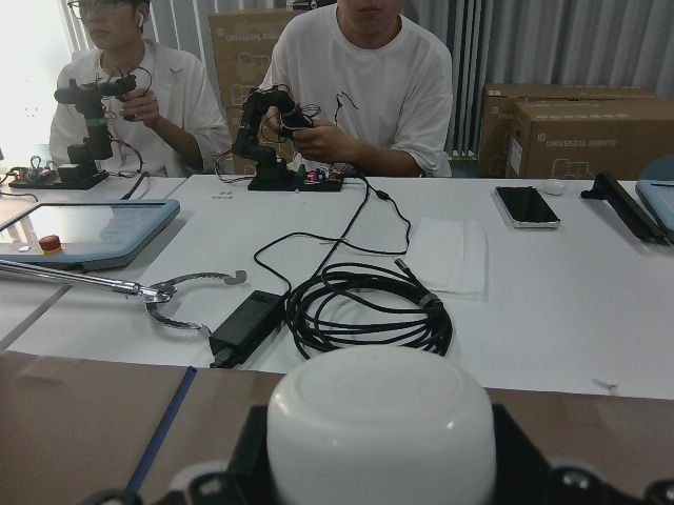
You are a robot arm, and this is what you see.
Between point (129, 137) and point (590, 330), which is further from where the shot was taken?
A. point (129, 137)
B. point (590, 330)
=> A
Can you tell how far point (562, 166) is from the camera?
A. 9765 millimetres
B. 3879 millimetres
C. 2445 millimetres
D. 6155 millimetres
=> C
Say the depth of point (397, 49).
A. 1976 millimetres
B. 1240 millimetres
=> B
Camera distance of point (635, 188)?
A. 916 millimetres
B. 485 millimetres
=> A
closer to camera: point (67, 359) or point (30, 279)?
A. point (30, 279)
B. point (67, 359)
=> B
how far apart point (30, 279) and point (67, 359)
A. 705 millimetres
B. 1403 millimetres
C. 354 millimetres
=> C
